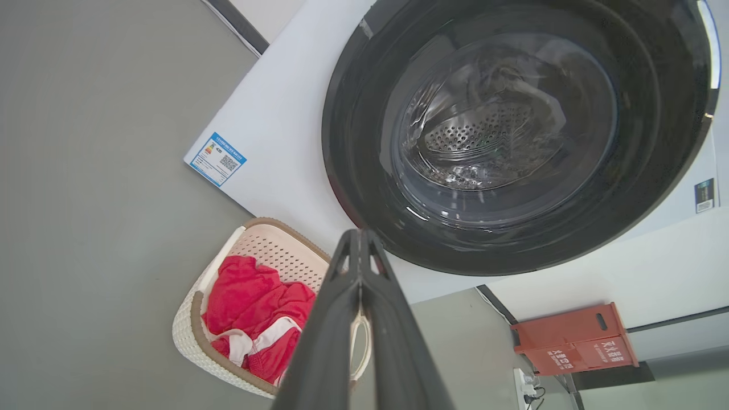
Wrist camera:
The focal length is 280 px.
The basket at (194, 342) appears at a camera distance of 14 inches.
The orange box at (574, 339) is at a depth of 64 inches.
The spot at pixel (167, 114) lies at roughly 24 inches from the camera.
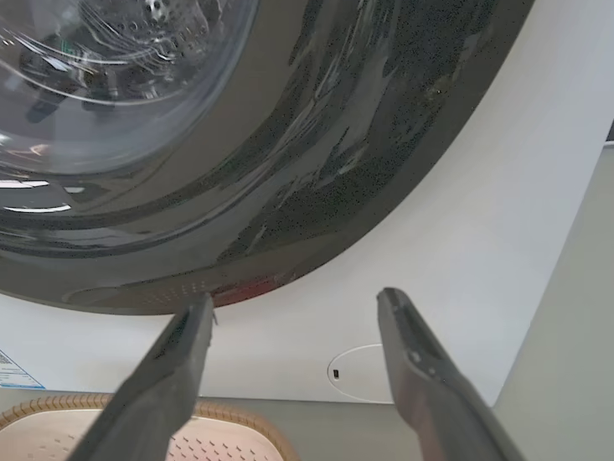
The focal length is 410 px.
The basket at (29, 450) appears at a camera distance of 13 inches.
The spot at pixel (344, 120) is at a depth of 8 inches.
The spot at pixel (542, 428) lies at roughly 15 inches from the camera.
